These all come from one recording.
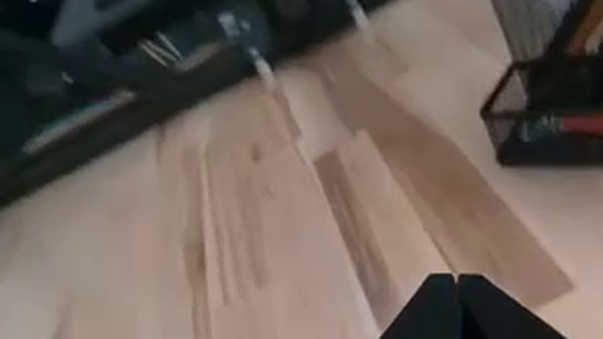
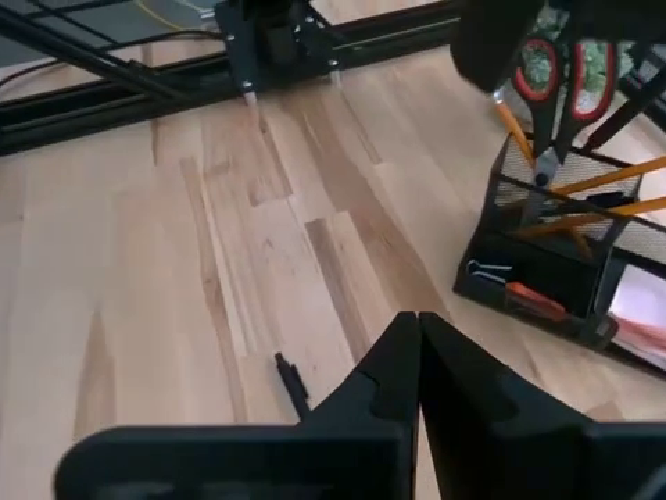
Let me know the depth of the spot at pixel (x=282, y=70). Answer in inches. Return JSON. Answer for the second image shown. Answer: {"value_in": 21.3}
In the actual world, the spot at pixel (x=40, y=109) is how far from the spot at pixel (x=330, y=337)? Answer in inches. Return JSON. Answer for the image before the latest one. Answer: {"value_in": 22.0}
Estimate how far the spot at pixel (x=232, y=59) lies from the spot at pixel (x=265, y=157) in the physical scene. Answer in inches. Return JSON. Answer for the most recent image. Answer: {"value_in": 5.8}
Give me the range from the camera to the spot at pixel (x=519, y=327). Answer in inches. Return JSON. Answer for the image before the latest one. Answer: {"value_in": 3.1}
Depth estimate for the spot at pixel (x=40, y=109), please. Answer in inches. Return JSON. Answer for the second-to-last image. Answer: {"value_in": 30.6}
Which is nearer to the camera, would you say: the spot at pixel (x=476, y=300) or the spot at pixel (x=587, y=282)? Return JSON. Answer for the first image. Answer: {"value": "spot at pixel (x=476, y=300)"}
